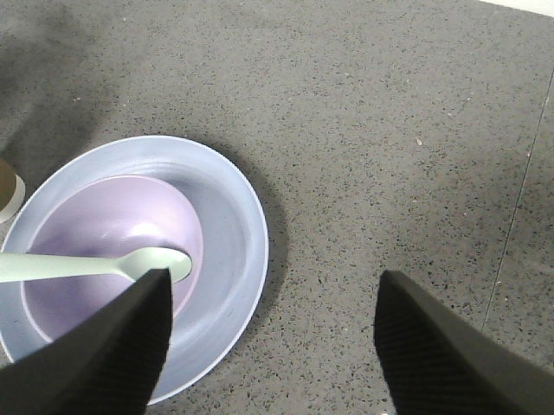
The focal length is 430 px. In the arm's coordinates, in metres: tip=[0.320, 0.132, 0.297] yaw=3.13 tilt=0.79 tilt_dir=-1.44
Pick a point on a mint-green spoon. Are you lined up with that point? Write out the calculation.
Mint-green spoon: pixel (18, 267)
Where the gripper would land, going straight down: (312, 352)
Offset right in the image ≈ -0.203 m
Offset up in the image ≈ 0.052 m
Image right, in the arm's axes = (cos(yaw), sin(yaw)) = (cos(3.13), sin(3.13)) = (-1.000, 0.012)
Image up, in the arm's axes = (-sin(yaw), cos(yaw)) = (-0.012, -1.000)
Move = offset right * image right + offset up * image up = -0.203 * (-1.000, 0.012) + 0.052 * (-0.012, -1.000) = (0.202, -0.054) m
Target = tip + move = (0.320, 0.132) + (0.202, -0.054) = (0.522, 0.078) m
Length of the move = sqrt(0.202^2 + (-0.054)^2) = 0.209 m
Lined up (within 0.02 m)? 0.209 >= 0.02, so no
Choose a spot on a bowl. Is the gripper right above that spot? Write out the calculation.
Bowl: pixel (216, 313)
Where the gripper would land, going straight down: (312, 352)
Offset right in the image ≈ -0.073 m
Offset up in the image ≈ 0.027 m
Image right, in the arm's axes = (cos(yaw), sin(yaw)) = (cos(3.13), sin(3.13)) = (-1.000, 0.012)
Image up, in the arm's axes = (-sin(yaw), cos(yaw)) = (-0.012, -1.000)
Move = offset right * image right + offset up * image up = -0.073 * (-1.000, 0.012) + 0.027 * (-0.012, -1.000) = (0.073, -0.028) m
Target = tip + move = (0.320, 0.132) + (0.073, -0.028) = (0.393, 0.104) m
Length of the move = sqrt(0.073^2 + (-0.028)^2) = 0.078 m
Lined up (within 0.02 m)? 0.078 >= 0.02, so no
